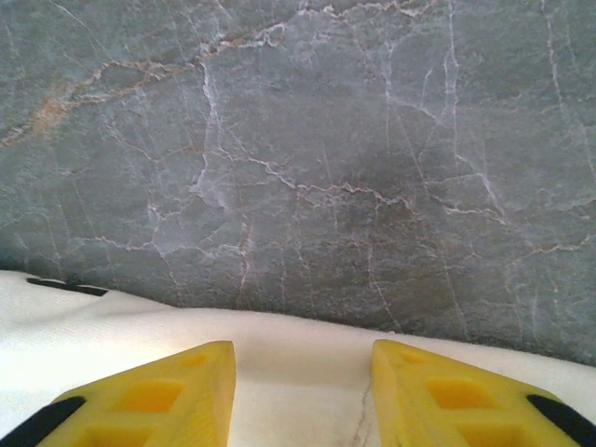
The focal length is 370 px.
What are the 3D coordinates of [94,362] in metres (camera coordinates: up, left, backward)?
(-0.044, 0.064, -0.111)

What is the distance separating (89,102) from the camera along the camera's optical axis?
12.1 cm

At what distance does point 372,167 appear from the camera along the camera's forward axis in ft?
0.33

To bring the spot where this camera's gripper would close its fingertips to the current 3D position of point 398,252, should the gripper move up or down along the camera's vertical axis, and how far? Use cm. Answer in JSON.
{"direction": "up", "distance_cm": 2.6}

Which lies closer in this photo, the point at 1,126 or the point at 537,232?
the point at 537,232

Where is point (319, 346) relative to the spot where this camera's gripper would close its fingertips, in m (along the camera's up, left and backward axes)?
(0.000, -0.005, -0.008)

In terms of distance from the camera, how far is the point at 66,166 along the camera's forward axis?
0.411 ft

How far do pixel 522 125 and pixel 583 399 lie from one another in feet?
0.23

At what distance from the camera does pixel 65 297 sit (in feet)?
0.40

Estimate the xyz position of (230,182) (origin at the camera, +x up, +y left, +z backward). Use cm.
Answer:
(1.1, 2.2, -11.2)

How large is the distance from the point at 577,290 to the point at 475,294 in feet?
0.08

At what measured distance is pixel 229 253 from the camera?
0.11 meters

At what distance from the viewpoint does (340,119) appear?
10.2 centimetres

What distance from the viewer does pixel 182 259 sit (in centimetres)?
11.8

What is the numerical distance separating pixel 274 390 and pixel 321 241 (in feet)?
0.15

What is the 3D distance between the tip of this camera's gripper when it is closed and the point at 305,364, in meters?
0.01

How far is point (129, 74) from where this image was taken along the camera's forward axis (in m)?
0.12

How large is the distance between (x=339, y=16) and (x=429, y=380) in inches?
3.68

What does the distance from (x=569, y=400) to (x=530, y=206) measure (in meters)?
0.05

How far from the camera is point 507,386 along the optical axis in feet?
0.22

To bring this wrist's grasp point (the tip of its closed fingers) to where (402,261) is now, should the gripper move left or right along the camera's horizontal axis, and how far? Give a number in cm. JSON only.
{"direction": "right", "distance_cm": 2.8}

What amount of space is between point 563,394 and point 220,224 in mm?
102

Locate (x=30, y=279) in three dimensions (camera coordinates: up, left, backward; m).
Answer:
(-0.021, 0.096, -0.127)

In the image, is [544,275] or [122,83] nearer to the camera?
[544,275]

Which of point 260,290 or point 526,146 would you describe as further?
point 260,290
